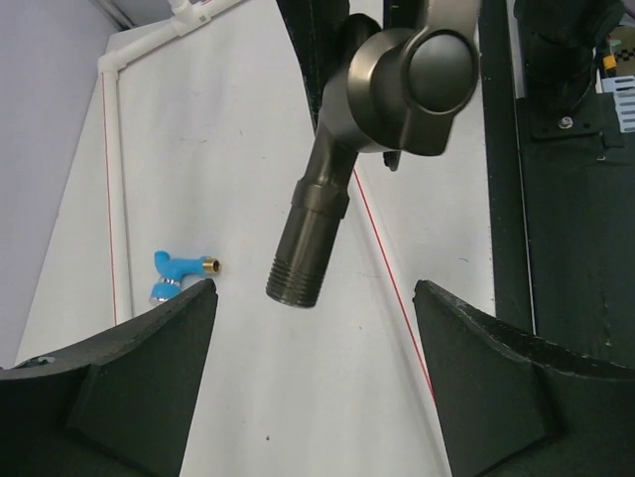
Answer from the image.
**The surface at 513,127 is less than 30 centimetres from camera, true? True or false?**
false

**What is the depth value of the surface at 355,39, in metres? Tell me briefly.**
The depth of the surface at 355,39 is 0.147 metres.

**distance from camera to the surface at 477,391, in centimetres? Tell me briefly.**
The range from the camera to the surface at 477,391 is 9.2 centimetres.

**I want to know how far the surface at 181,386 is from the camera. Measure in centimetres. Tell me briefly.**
The camera sees the surface at 181,386 at a depth of 11.3 centimetres.

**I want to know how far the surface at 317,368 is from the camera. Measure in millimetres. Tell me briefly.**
The surface at 317,368 is at a depth of 444 millimetres.

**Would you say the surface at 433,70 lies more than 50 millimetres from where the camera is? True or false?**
true

